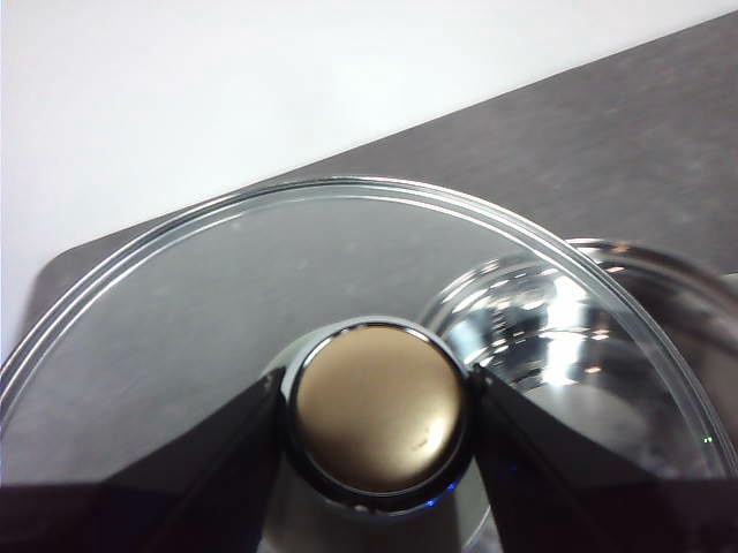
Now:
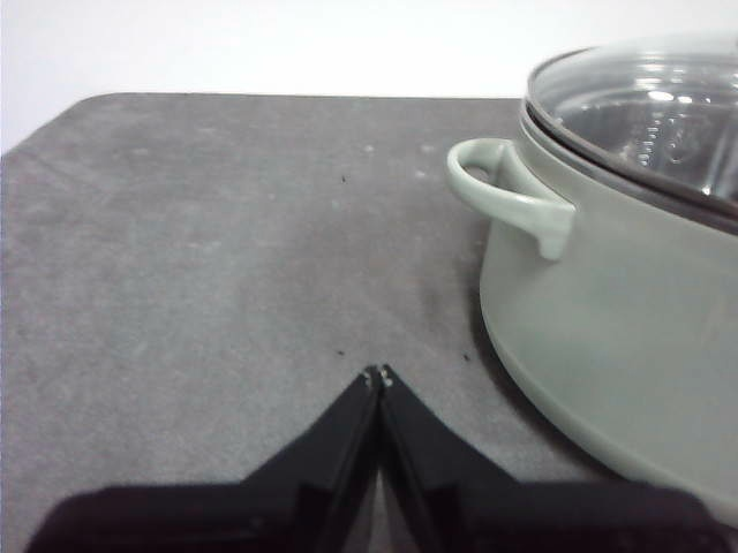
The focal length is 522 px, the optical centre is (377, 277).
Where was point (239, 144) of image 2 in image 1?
[197, 302]
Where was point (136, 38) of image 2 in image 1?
[66, 212]
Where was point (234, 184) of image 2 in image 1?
[210, 363]
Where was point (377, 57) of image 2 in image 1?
[282, 148]
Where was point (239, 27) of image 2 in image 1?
[151, 170]
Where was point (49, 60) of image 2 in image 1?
out of view
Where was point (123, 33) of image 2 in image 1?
[53, 212]
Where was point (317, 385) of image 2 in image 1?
out of view
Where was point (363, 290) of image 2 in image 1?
hidden
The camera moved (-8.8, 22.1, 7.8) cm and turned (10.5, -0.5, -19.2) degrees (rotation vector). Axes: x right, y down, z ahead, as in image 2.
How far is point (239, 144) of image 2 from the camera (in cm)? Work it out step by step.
Same point in image 1: (197, 302)
Lens distortion: small
Without the rotation = (197, 302) rotated by (-10.5, 0.5, 19.2) degrees = (185, 336)
Disparity in y = 336 - 144 = 192 px
Pixels from centre = 336 - 277 = 59 px
Depth = (focal length × move down - pixels from centre × move ahead) / disparity = (522 × 22.1 - 59 × 7.8) / 192 = (11536.2 - 460.2) / 192 = 11076 / 192 = 57.7 cm
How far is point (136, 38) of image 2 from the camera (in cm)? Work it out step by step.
Same point in image 1: (66, 212)
Lens distortion: small
Without the rotation = (66, 212) rotated by (-10.5, 0.5, 19.2) degrees = (101, 211)
Disparity in y = 211 - 38 = 173 px
Pixels from centre = 211 - 277 = -66 px
Depth = (focal length × move down - pixels from centre × move ahead) / disparity = (522 × 22.1 - (-66) × 7.8) / 173 = (11536.2 - (-514.8)) / 173 = 12051 / 173 = 69.7 cm
